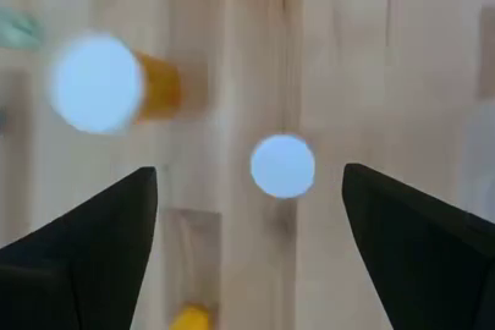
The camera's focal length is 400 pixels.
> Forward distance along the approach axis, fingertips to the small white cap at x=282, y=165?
Something like 4.9 cm.
